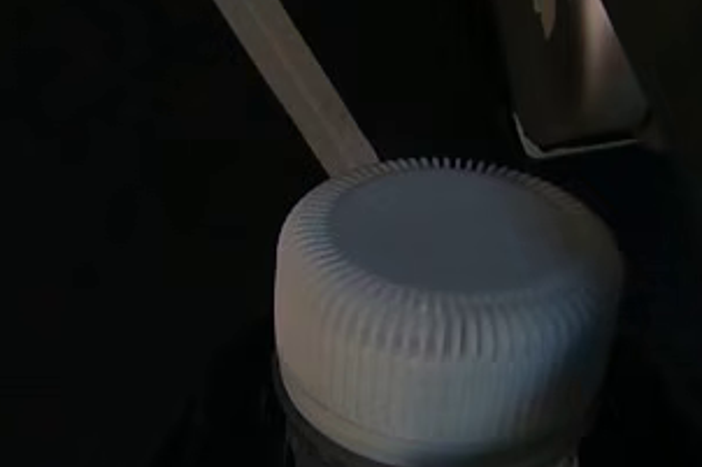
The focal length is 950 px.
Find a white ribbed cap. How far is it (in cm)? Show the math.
Location: (447, 291)
Edge pixels: (274, 307), (611, 324)
Apparent size = sqrt((611 - 274)^2 + (324 - 307)^2) = 337 px
Actual size: about 2.7 cm
Distance = focal length * actual size / apparent size = 950 * 2.7 / 337 = 7.6 cm
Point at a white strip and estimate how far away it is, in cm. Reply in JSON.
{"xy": [261, 29], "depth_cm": 41.5}
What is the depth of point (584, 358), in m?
0.07
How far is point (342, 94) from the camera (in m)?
0.42
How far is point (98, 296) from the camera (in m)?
0.40
